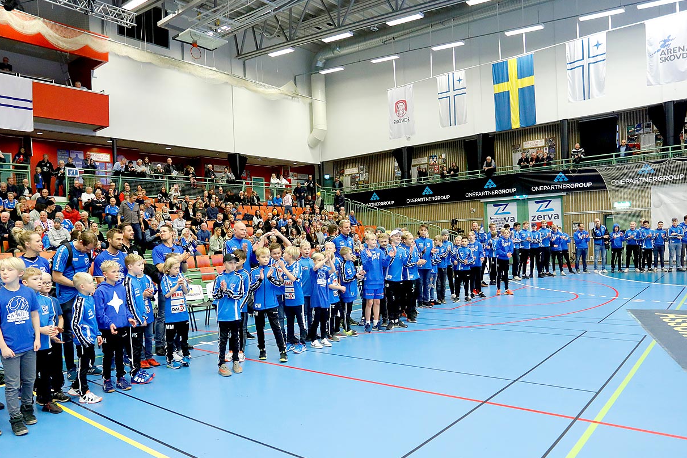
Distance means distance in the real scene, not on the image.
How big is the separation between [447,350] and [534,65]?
21.9 m

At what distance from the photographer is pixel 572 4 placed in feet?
78.2

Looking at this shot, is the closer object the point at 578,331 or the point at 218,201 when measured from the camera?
the point at 578,331

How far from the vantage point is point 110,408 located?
15.7ft

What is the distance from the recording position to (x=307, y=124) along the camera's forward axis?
30659 millimetres

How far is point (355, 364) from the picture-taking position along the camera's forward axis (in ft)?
20.7

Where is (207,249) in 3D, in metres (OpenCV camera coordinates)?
(-4.36, 0.68, 14.39)

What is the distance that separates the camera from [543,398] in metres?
4.71

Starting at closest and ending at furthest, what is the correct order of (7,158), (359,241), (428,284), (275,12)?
(359,241) → (428,284) → (7,158) → (275,12)

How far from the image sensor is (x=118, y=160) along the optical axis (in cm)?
2188

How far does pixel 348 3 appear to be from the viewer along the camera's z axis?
2454 centimetres

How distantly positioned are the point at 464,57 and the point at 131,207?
811 inches

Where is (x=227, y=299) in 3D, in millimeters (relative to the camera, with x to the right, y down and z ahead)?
(-1615, 982, 6181)

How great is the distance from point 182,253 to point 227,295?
1.53 metres

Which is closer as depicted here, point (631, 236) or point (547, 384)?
point (547, 384)

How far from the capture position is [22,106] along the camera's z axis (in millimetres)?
16333

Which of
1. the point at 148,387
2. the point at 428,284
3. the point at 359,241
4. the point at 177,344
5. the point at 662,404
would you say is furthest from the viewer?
the point at 428,284

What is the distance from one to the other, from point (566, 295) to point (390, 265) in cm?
627

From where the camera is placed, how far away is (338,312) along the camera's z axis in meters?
8.76

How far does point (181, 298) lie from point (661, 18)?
18.2 metres

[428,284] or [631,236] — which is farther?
[631,236]

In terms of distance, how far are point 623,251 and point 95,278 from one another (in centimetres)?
2197

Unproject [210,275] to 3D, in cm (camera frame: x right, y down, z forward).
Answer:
(-334, 119, 1124)
